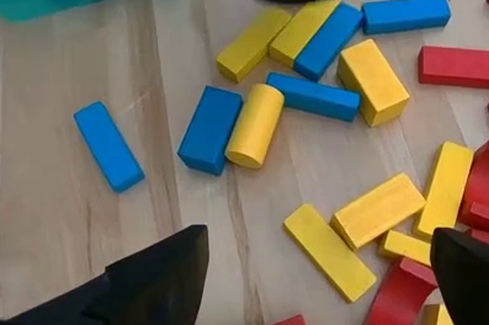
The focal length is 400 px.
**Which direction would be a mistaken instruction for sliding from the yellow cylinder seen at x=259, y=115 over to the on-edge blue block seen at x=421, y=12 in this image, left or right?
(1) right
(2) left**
2

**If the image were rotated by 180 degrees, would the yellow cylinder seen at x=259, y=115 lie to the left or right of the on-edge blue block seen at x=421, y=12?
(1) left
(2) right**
2

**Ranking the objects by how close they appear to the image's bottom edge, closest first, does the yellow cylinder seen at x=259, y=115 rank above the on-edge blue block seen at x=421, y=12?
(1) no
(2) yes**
2

